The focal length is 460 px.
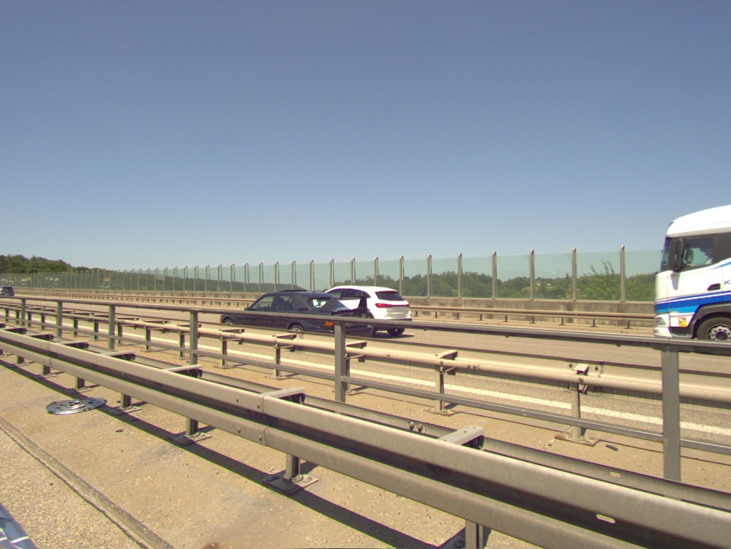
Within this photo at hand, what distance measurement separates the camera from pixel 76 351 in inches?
340

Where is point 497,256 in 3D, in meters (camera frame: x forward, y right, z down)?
(24.81, 7.07, -0.92)

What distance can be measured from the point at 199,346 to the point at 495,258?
17847 millimetres

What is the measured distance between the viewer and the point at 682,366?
9.24 metres

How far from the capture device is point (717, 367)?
9148 millimetres

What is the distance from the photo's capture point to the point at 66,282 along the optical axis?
65977 millimetres

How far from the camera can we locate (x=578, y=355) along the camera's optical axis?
34.8 ft

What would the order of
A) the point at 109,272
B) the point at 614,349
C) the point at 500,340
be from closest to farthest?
the point at 500,340, the point at 614,349, the point at 109,272

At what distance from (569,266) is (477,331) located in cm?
1692

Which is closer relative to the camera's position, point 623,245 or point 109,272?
point 623,245

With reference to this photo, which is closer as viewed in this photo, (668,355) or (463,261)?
(668,355)

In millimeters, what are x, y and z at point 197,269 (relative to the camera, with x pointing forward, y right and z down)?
(43550, -16379, -473)

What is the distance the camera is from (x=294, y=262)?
3486 cm

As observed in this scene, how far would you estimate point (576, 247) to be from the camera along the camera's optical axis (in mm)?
22432

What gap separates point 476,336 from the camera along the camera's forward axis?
789cm

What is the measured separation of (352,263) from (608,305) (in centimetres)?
1556

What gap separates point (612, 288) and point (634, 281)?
4.87 m

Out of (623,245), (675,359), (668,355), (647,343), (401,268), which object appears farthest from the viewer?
(401,268)

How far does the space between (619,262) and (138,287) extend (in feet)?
157

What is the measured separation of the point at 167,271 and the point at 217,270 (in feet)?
33.4

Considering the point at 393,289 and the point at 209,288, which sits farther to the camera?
the point at 209,288

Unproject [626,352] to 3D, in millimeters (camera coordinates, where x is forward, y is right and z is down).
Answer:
(11285, 6251, 1825)

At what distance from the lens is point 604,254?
21.6m
